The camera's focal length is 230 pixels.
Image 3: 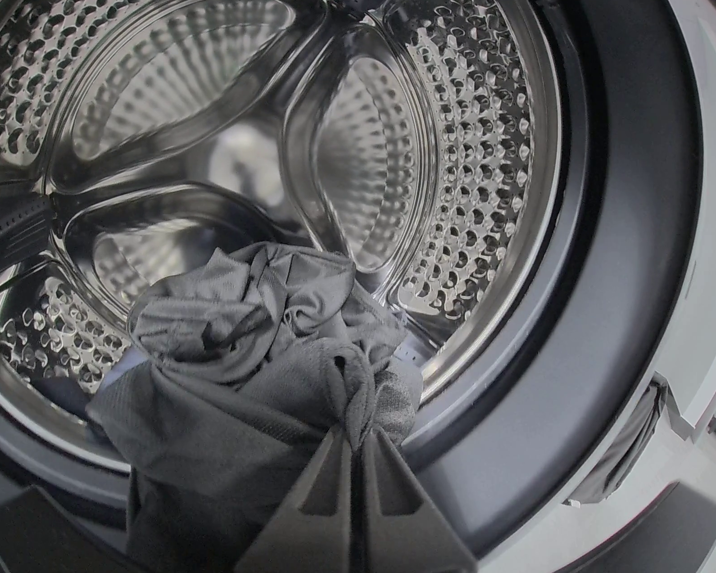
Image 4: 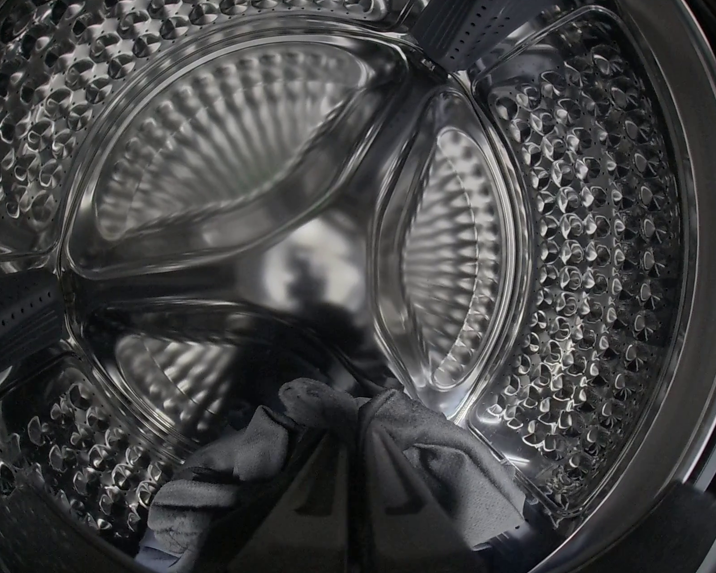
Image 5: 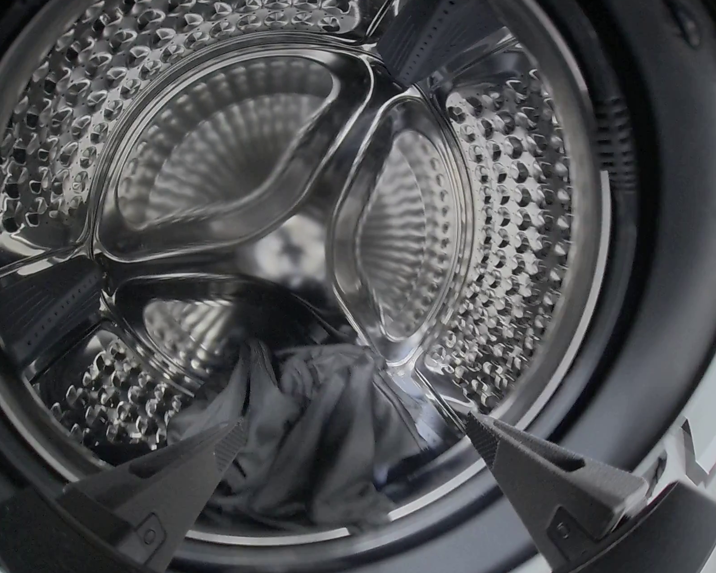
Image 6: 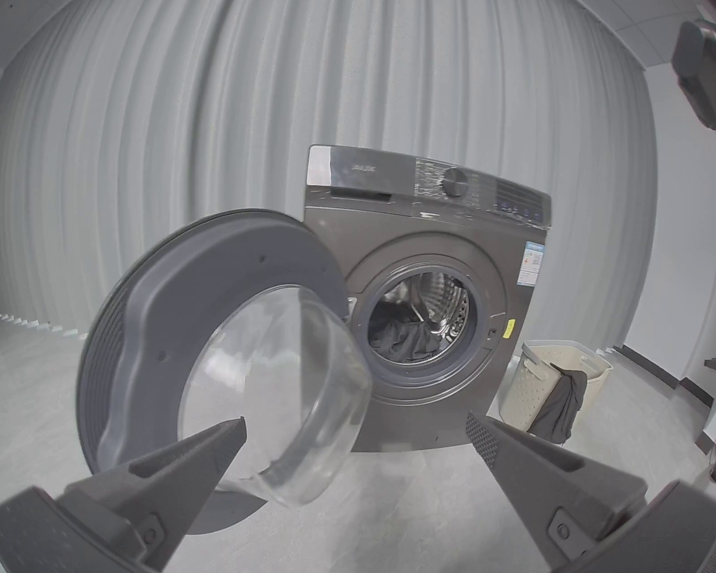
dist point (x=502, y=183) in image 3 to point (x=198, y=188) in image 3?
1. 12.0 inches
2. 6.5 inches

1.

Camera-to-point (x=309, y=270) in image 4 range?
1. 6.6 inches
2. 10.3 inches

1.

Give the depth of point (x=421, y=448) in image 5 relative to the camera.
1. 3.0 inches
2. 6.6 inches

2.

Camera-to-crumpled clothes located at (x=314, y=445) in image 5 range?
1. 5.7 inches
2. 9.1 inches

1.

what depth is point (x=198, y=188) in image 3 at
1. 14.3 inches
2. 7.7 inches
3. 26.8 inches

2.

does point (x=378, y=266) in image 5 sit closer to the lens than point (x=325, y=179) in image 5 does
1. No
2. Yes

1.

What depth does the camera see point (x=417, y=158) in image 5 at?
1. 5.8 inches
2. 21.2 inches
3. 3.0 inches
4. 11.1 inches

4.

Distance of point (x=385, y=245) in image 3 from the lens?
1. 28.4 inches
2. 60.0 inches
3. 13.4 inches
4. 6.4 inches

3.

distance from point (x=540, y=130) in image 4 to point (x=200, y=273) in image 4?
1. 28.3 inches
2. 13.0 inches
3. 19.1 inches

2.

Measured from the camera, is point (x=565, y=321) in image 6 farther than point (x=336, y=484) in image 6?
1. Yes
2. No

1.

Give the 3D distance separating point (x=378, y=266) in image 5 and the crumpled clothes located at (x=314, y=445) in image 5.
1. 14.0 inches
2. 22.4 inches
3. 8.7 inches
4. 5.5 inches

3.

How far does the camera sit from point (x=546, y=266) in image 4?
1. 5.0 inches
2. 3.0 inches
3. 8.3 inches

3.

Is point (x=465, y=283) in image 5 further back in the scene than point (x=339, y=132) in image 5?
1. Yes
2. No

1.

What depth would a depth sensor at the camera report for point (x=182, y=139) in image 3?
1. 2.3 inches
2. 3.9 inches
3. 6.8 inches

3.

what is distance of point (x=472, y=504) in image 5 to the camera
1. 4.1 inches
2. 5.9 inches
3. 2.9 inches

1.

